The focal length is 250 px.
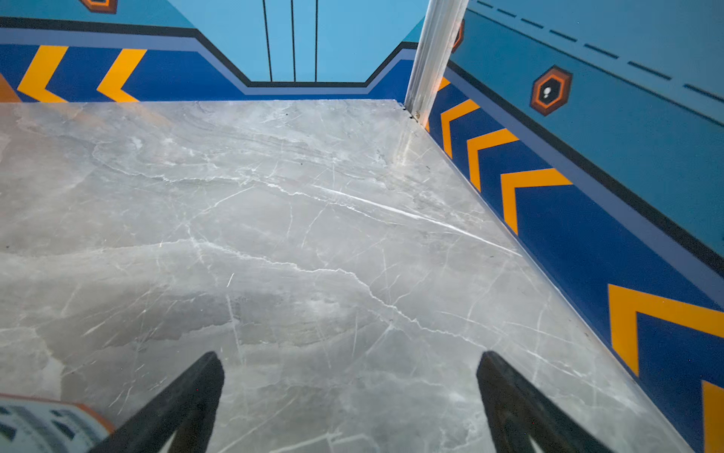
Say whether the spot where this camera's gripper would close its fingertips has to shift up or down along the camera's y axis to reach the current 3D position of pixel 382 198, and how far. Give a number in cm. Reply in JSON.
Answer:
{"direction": "up", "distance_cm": 7.2}

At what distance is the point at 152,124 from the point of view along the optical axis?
1.063 ft

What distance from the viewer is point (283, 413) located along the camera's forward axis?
0.15m

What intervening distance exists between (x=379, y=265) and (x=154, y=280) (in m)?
0.18

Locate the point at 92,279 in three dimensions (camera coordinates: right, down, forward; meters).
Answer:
(-0.196, 0.043, 0.190)

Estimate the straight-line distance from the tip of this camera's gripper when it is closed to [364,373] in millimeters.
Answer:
94

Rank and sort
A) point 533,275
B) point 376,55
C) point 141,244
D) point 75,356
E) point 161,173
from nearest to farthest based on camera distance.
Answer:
1. point 75,356
2. point 141,244
3. point 533,275
4. point 161,173
5. point 376,55

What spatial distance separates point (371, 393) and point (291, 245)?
12.8cm

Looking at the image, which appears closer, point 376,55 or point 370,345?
point 370,345

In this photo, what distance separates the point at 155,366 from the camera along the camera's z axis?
0.528 feet

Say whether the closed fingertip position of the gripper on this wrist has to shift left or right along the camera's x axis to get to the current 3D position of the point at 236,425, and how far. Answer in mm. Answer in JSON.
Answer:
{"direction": "left", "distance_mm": 67}

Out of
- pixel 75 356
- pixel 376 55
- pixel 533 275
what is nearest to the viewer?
pixel 75 356

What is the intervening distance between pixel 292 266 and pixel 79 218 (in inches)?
7.52

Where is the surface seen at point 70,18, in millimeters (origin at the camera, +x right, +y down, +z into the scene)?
(-336, -223, 301)

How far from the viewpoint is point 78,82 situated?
341 millimetres

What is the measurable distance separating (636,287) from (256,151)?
41.2cm

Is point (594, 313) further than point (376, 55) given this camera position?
No

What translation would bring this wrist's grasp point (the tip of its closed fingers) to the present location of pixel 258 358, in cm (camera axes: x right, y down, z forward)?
(-6.3, 3.8, 7.7)

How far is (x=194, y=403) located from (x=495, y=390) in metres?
0.10

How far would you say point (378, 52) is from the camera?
0.43 metres

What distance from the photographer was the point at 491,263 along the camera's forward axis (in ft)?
0.82

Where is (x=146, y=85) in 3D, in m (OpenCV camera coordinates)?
(-0.299, -0.181, 0.366)

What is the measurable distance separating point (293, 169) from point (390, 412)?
240 millimetres

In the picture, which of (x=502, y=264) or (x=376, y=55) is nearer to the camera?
(x=502, y=264)

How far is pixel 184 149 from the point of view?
0.30 metres

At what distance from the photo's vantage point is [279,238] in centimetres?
23.7

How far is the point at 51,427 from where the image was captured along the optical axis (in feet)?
0.33
